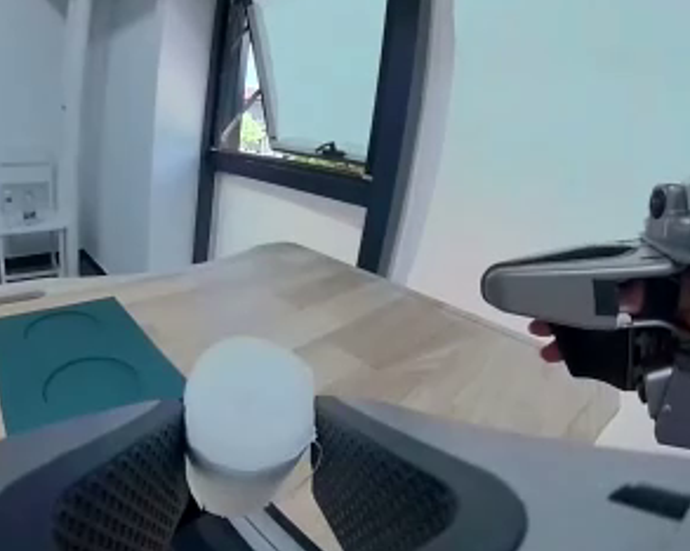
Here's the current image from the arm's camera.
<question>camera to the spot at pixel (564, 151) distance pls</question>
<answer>Roughly 34.1 inches.</answer>
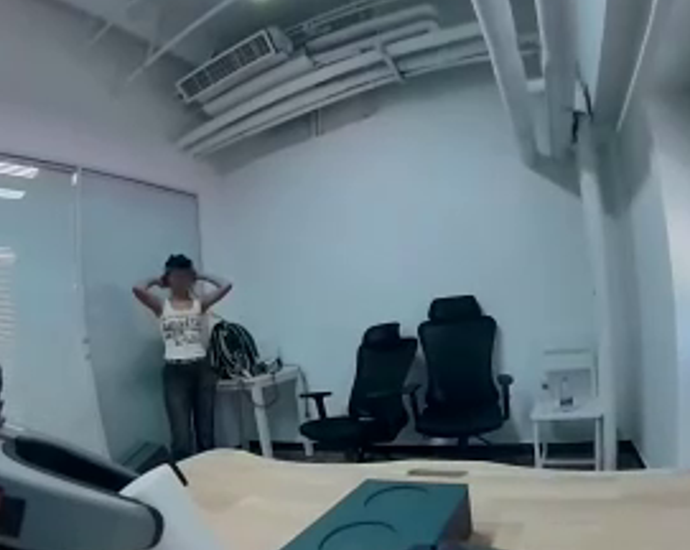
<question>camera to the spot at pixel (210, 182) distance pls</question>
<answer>Roughly 143.6 inches.</answer>
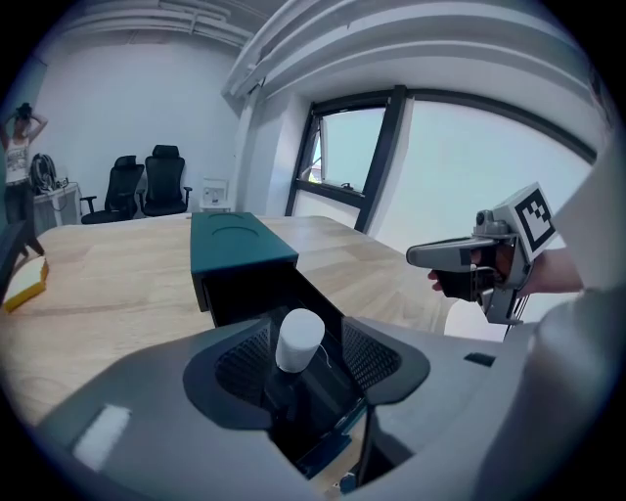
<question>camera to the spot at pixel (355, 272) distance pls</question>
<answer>Roughly 14.4 inches.</answer>
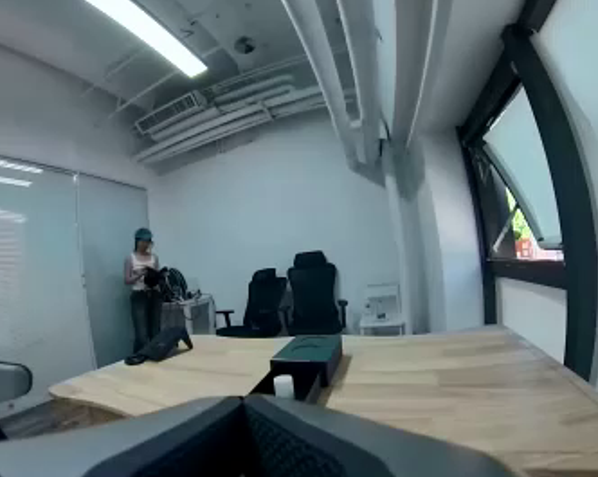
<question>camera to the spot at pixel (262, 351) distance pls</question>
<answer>Roughly 37.7 inches.</answer>
